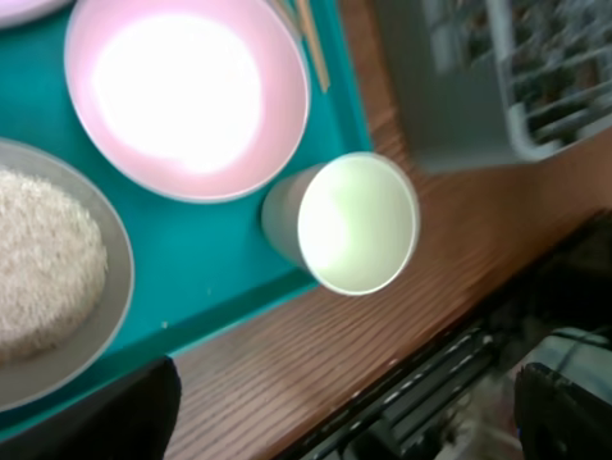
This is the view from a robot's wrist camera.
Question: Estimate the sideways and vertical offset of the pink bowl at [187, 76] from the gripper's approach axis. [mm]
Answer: 95 mm left and 47 mm up

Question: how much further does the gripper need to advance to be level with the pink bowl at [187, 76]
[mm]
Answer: 188 mm

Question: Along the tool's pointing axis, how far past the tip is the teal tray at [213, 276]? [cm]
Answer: 16.1 cm

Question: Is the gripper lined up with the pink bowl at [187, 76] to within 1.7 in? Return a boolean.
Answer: false

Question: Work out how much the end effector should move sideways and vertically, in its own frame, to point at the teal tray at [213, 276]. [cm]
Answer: 8.9 cm left and 7.4 cm down

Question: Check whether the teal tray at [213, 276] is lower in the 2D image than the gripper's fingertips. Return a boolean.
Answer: false

